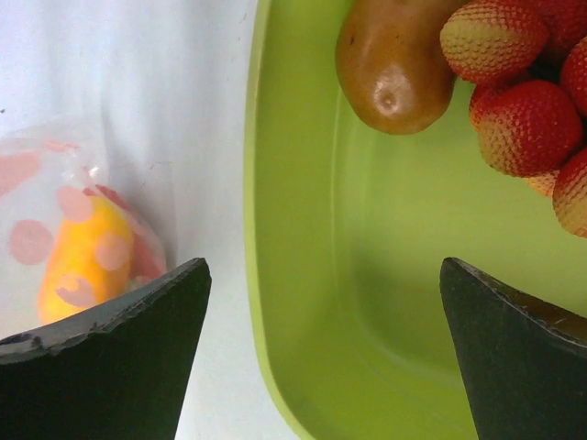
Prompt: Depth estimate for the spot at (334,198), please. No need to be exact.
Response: around 10 in

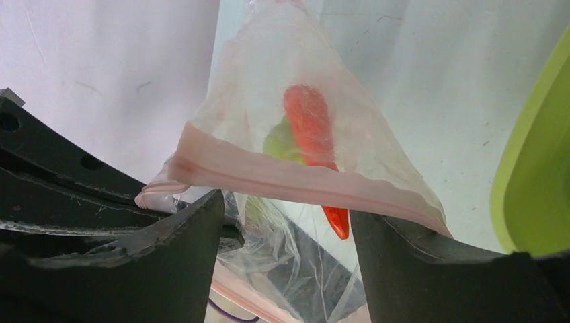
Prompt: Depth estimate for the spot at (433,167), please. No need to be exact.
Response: around 12 in

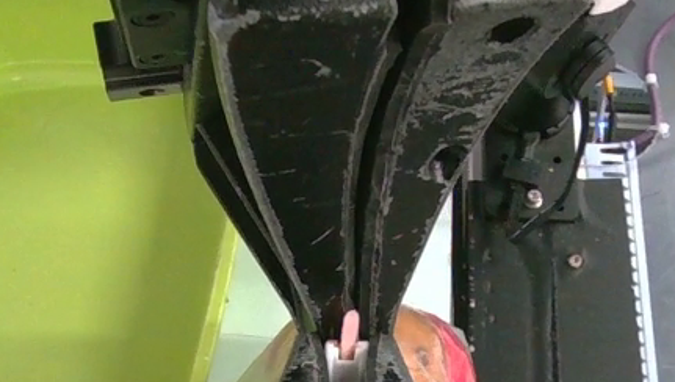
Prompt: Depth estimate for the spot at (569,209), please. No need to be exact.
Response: around 19 in

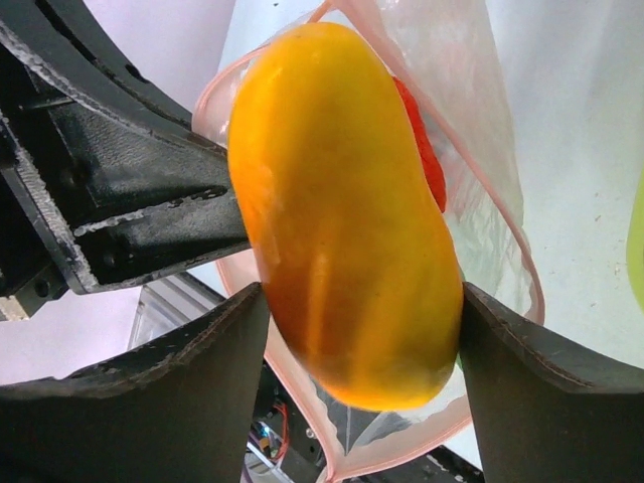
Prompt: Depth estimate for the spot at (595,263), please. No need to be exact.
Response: around 12 in

